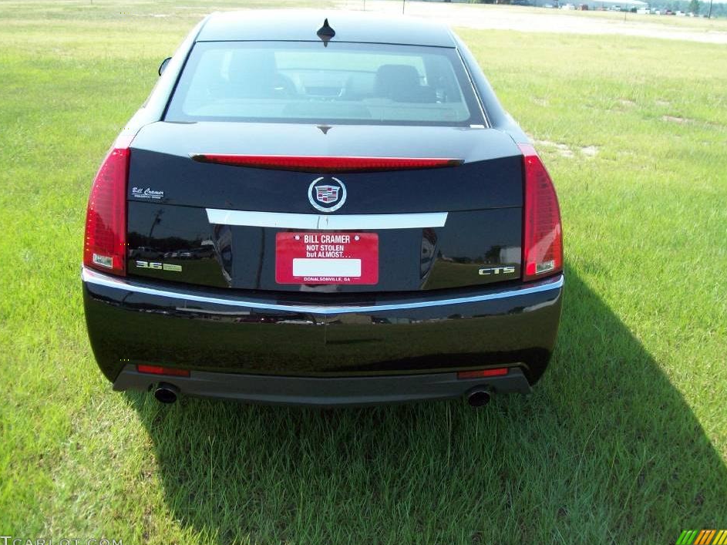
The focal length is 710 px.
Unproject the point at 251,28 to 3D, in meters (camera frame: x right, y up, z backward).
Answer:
(-0.55, 1.19, -3.45)

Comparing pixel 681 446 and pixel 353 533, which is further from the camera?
pixel 681 446

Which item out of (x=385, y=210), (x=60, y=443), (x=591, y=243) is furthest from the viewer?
(x=591, y=243)

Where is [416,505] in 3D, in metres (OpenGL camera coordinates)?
(0.20, -0.86, -2.62)

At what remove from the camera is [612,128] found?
35.6ft

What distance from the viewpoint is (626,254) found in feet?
17.1

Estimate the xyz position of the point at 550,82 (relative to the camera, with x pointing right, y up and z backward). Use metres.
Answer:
(4.37, 4.42, -16.50)

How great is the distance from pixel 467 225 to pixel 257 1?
68852 millimetres

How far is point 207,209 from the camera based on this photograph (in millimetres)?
2339

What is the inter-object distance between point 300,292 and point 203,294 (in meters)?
0.33

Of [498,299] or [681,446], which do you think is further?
[681,446]

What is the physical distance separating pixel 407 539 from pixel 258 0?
7485cm

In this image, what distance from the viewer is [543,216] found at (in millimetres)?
2513

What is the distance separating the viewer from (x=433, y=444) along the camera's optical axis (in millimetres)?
2982

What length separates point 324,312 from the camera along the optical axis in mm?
2352

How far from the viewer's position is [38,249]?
4.86m

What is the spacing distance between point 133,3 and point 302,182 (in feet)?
235

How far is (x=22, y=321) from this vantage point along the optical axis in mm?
3886

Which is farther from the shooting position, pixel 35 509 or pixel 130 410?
pixel 130 410

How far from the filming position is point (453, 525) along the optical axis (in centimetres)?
250

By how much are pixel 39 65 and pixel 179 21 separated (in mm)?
27682

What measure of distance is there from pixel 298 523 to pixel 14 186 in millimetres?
5278

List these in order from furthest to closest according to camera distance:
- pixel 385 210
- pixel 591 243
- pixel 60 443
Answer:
1. pixel 591 243
2. pixel 60 443
3. pixel 385 210
